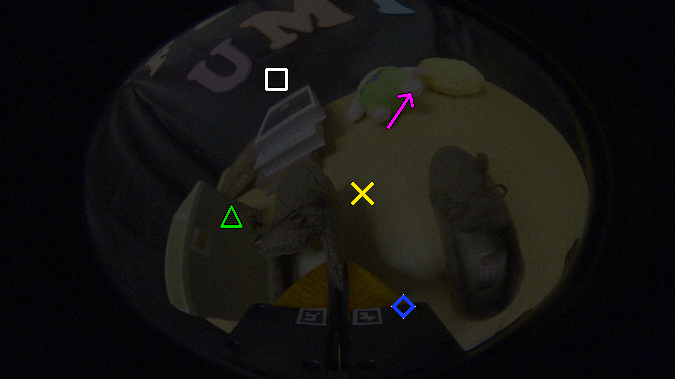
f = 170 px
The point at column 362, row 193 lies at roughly 28.2 centimetres from the camera.
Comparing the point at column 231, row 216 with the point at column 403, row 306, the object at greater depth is the point at column 231, row 216.
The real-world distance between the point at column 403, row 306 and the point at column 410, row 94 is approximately 35.5 centimetres.
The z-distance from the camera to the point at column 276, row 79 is 54.1 centimetres.
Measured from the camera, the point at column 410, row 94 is 25.4 centimetres away.
